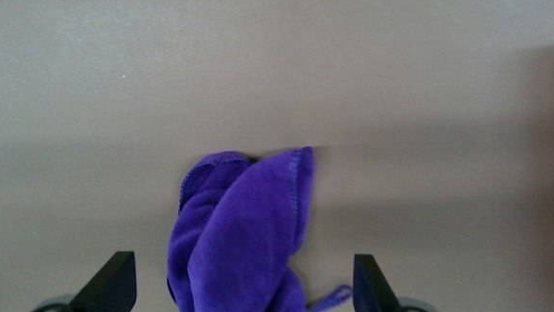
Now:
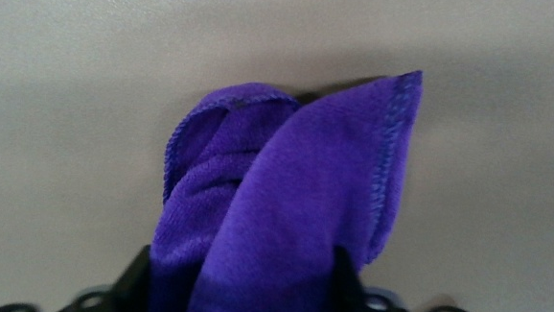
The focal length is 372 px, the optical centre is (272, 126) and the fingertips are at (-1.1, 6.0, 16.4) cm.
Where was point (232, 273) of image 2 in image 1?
[211, 249]
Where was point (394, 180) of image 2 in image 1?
[302, 205]
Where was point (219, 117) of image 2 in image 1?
[209, 168]
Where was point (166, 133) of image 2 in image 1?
[181, 176]
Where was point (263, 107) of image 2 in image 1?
[232, 163]
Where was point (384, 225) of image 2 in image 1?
[299, 229]
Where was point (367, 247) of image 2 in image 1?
[292, 242]
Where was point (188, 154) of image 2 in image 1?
[193, 187]
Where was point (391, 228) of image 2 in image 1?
[304, 231]
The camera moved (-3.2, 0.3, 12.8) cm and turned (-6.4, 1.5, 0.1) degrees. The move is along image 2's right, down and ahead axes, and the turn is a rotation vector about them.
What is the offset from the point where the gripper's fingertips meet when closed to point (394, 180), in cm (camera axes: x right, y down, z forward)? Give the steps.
In image 1: (302, 205)
Lens distortion: small
Corrected for the turn = (302, 205) rotated by (6.4, -1.5, -0.1) degrees = (292, 162)
Disparity in x = 292 - 394 = -102 px
Pixels from centre = 292 - 272 = 20 px
Depth = (focal length * move right - pixels from centre * move ahead) / disparity = (372 * (-3.2) - 20 * 12.8) / (-102) = (-1190.4 - 256) / (-102) = -1446.4 / (-102) = 14.2 cm
Right of the camera = (x - centre x) * depth / focal length = (394 - 272) * 14.2 / 372 = 4.7 cm
Down from the camera = (y - centre y) * depth / focal length = (180 - 126) * 14.2 / 372 = 2.1 cm
Offset = (right, down, depth) - fingertips = (4.7, 2.1, 14.2) - (-1.1, 6.0, 16.4) = (5.8, -3.9, -2.2) cm
Between the fingers? no
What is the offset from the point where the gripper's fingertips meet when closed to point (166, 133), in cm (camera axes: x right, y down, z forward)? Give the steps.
In image 1: (181, 176)
Lens distortion: small
Corrected for the turn = (181, 176) rotated by (6.4, -1.5, -0.1) degrees = (171, 135)
Disparity in x = 171 - 166 = 5 px, too small to triangulate
Depth ~ 16.5 cm
Right of the camera = (x - centre x) * depth / focal length = (166 - 272) * 16.5 / 372 = -4.7 cm
Down from the camera = (y - centre y) * depth / focal length = (133 - 126) * 16.5 / 372 = 0.3 cm
Offset = (right, down, depth) - fingertips = (-4.7, 0.3, 16.5) - (-1.1, 6.0, 16.4) = (-3.6, -5.7, 0.1) cm
Between the fingers? no
